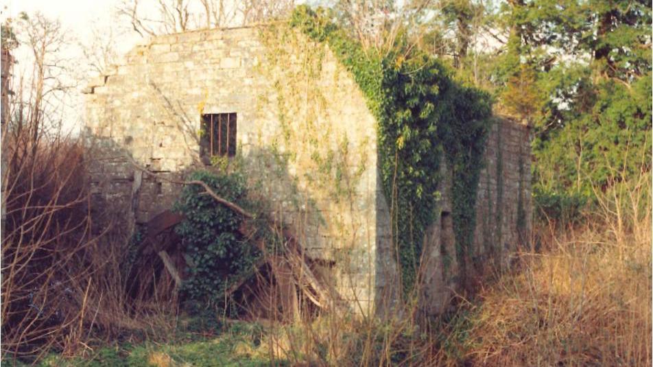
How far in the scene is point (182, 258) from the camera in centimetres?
1240

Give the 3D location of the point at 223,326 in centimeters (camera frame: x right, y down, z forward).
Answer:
(-139, 193, 1081)

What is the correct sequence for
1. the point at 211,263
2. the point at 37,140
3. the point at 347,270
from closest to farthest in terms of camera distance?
the point at 347,270 < the point at 37,140 < the point at 211,263

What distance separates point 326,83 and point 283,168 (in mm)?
1370

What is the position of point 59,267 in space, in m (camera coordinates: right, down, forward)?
(-3.46, 1.09, 10.35)

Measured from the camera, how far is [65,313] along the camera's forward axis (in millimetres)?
10117

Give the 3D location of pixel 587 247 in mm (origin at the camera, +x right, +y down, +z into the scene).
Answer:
(3047, 753, 9320)

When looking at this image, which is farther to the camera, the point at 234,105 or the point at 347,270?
the point at 234,105

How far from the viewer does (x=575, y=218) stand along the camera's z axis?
1744cm

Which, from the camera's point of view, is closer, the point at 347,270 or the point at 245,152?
the point at 347,270

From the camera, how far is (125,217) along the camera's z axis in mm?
12516

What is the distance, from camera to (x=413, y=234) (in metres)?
11.4

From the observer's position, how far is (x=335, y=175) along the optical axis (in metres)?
11.1

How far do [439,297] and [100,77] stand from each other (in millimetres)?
6514

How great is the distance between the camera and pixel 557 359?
977cm

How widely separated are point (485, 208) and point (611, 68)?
11.0 m

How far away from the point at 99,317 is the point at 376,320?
3.62 m

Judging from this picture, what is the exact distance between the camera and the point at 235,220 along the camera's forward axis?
11414 mm

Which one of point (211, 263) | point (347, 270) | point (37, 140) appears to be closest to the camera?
point (347, 270)

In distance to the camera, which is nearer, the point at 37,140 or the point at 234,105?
the point at 37,140

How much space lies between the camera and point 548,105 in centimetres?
2303

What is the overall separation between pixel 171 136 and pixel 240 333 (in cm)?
354

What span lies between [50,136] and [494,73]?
15590mm
